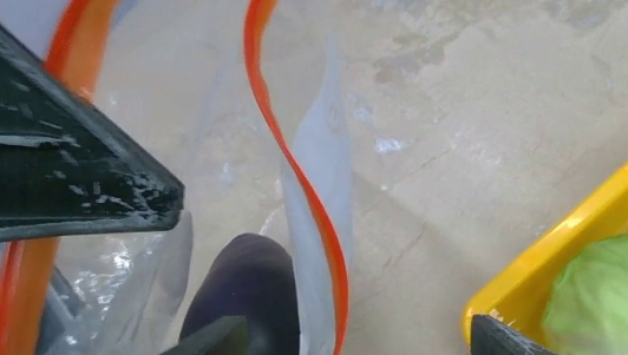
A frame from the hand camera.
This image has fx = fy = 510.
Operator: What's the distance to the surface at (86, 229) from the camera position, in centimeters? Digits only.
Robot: 13.8
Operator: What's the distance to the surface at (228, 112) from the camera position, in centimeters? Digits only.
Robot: 45.0
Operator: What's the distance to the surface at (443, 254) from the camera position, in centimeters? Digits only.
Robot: 33.5
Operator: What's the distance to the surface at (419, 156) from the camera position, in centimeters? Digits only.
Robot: 37.1
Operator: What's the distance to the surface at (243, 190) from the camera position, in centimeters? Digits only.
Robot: 41.1
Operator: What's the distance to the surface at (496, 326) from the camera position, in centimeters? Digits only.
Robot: 12.2
